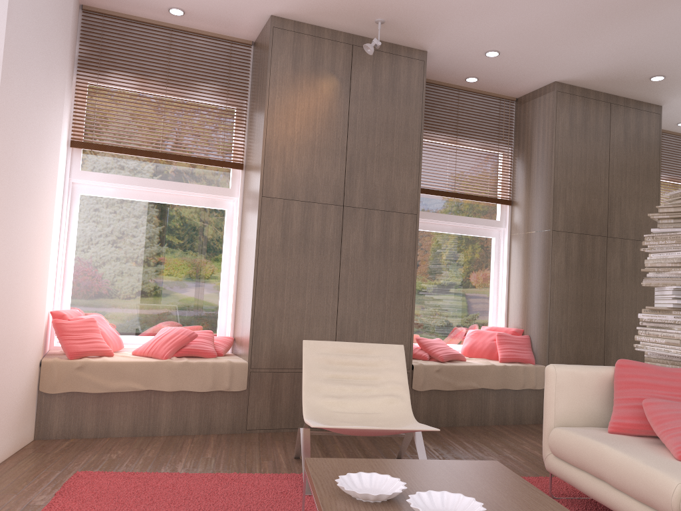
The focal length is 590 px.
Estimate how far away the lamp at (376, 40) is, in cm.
462.5
